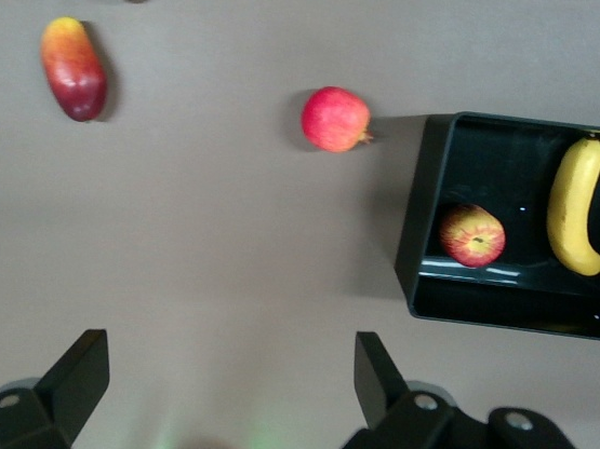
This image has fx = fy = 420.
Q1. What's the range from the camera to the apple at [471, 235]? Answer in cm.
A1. 50.0

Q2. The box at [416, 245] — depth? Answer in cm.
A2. 49.4

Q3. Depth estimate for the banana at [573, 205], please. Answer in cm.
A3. 51.0

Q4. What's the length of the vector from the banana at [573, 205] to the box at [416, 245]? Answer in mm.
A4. 206

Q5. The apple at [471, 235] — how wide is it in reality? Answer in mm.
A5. 77

